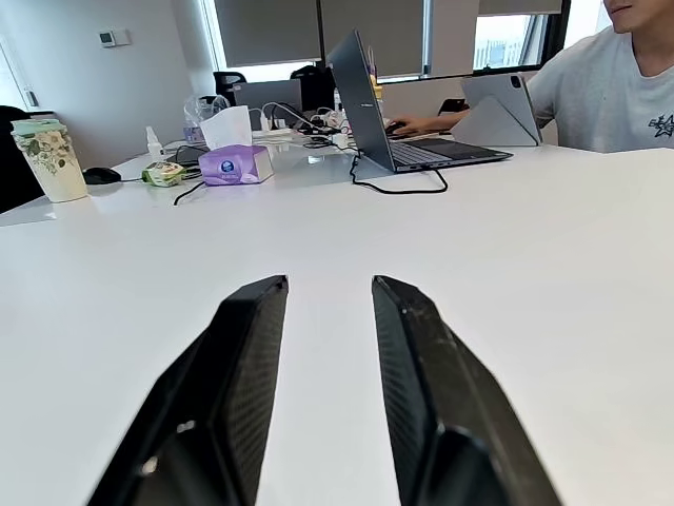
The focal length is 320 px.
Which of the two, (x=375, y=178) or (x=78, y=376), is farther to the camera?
(x=375, y=178)

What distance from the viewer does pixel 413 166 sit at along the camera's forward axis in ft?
2.050

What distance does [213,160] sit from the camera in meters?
0.628

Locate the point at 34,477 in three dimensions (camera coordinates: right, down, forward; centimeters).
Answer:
(-14.8, 10.0, 15.0)

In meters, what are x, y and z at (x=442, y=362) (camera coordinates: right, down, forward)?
(0.020, 0.017, 0.061)

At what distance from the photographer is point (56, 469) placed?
15.3 cm

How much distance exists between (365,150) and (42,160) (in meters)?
0.633

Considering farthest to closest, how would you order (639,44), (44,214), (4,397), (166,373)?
(639,44) > (44,214) > (4,397) > (166,373)

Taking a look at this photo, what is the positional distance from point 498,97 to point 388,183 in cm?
45.7

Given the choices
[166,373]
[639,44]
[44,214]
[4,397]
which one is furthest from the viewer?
[639,44]

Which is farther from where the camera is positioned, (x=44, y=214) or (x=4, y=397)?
(x=44, y=214)

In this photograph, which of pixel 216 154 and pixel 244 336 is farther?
pixel 216 154

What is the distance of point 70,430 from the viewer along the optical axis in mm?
172

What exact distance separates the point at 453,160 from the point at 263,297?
2.138 feet

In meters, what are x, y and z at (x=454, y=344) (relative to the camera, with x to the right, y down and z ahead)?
(0.023, 0.015, 0.064)

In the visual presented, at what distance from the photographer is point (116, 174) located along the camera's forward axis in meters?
0.757

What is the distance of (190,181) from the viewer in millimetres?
687

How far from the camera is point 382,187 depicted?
539 millimetres

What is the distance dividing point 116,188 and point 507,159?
0.824 meters

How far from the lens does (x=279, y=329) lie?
0.298ft

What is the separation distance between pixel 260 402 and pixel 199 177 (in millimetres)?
745

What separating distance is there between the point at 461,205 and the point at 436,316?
40.0 centimetres

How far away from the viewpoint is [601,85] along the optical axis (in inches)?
32.14
